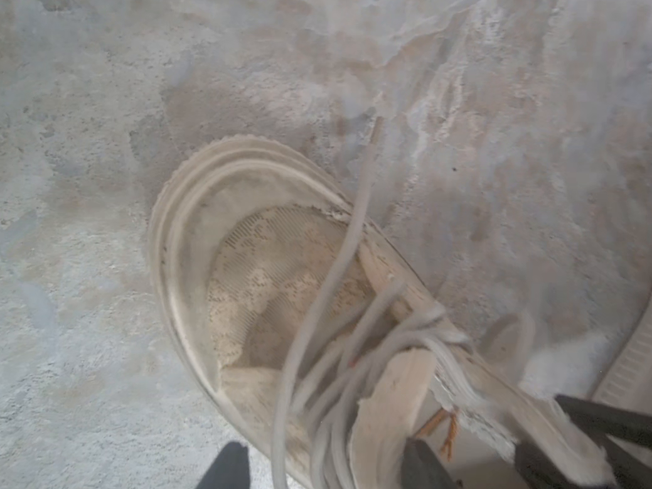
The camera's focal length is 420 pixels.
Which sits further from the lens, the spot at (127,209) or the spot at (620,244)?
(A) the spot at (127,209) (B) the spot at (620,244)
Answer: B
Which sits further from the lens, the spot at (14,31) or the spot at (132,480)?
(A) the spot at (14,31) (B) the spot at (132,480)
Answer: B
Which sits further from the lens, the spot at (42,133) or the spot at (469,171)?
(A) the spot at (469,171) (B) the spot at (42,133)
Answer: A
